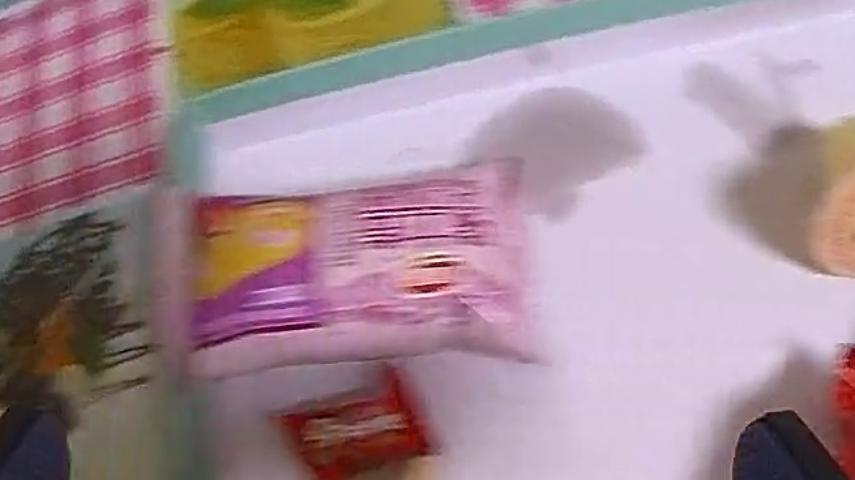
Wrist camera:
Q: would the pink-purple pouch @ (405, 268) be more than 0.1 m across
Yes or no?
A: no
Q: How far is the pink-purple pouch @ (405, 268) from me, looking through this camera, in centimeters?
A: 19.9 cm
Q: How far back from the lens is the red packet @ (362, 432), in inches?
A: 7.9 in
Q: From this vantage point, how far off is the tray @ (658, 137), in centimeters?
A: 24.3 cm
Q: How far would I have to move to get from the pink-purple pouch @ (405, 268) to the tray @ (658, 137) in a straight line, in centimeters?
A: 9.8 cm
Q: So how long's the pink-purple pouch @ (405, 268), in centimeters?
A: 9.8 cm
